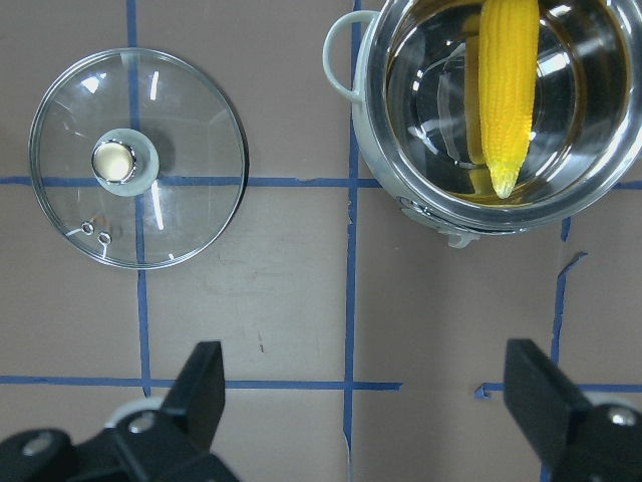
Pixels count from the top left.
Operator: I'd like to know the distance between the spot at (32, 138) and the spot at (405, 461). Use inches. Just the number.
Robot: 21.8
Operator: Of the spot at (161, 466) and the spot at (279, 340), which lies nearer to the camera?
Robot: spot at (161, 466)
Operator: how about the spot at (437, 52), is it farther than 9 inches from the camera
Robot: Yes.
